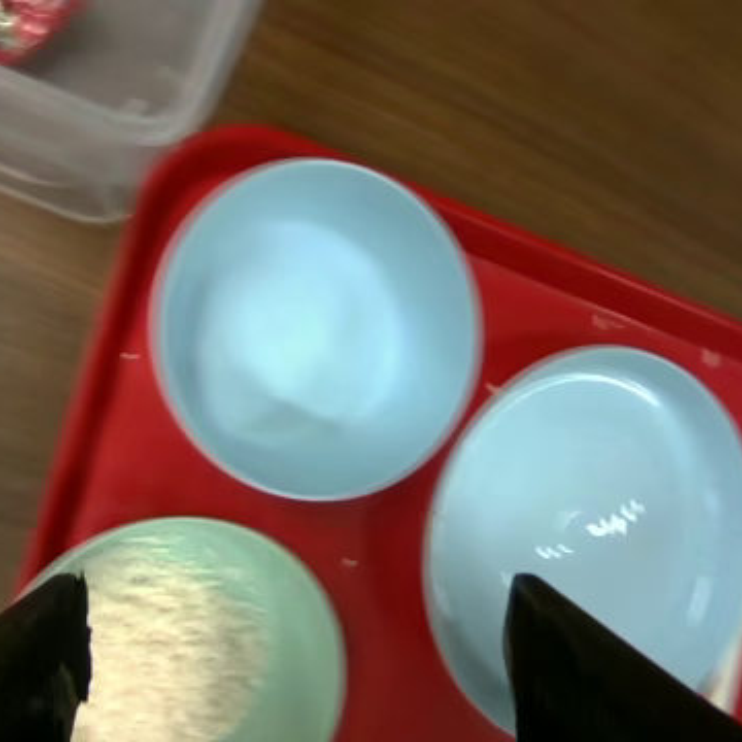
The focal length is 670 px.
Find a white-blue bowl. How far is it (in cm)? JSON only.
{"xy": [316, 308], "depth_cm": 28.0}
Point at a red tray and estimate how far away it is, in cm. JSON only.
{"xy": [132, 475], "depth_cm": 26.2}
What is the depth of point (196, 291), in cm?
26.2
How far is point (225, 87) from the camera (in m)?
0.28
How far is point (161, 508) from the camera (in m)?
0.27
